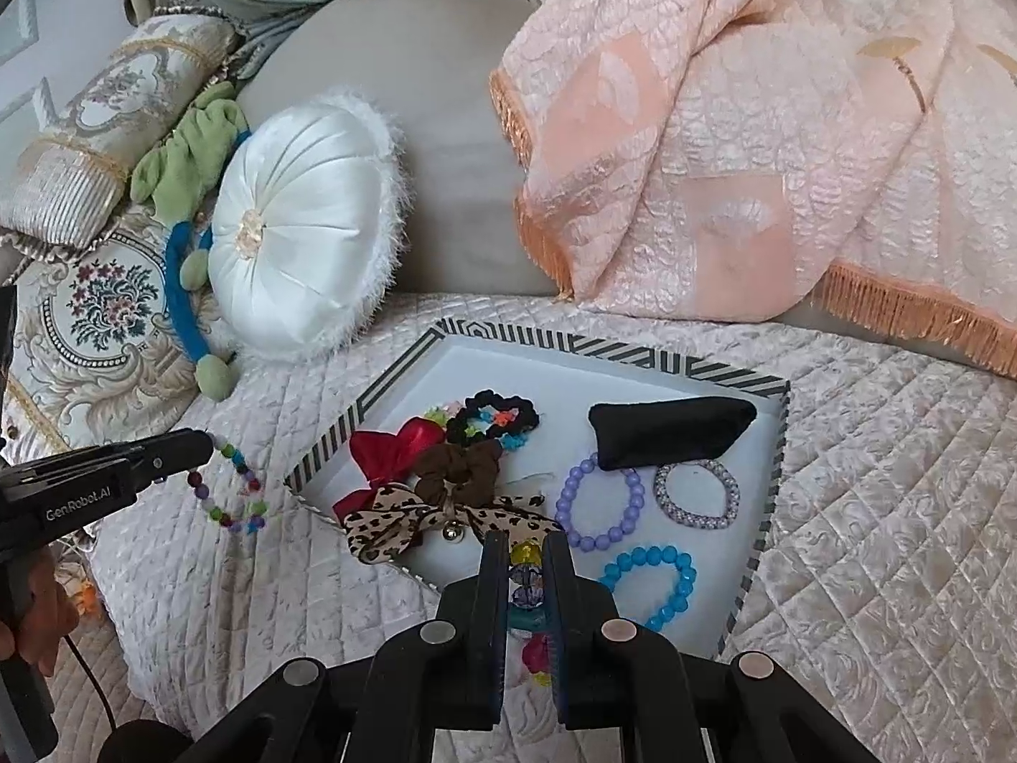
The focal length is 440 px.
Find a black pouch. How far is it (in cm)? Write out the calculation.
Location: (669, 430)
Opposite edges: (671, 400), (675, 464)
Size in the image = sqrt((675 - 671)^2 + (464 - 400)^2) = 64 px
True size ≈ 4.3 cm
Distance = focal length * true size / size in the image = 440 * 4.3 / 64 = 29.6 cm
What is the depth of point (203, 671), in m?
0.252
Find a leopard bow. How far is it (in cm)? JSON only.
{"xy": [395, 523], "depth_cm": 26.8}
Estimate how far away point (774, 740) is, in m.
0.046
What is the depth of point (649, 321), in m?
0.425
